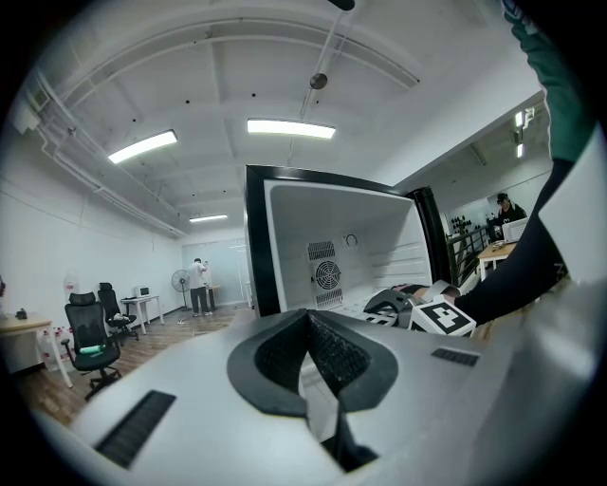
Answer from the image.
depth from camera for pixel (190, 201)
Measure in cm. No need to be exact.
Approx. 387 cm.

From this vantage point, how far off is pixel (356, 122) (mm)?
Approx. 2264 mm.

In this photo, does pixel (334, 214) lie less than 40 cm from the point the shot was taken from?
Yes.

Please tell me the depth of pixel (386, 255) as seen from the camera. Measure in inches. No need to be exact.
Approx. 16 in.

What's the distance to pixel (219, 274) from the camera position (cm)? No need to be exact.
Approx. 422 cm.

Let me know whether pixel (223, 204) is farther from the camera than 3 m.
Yes.

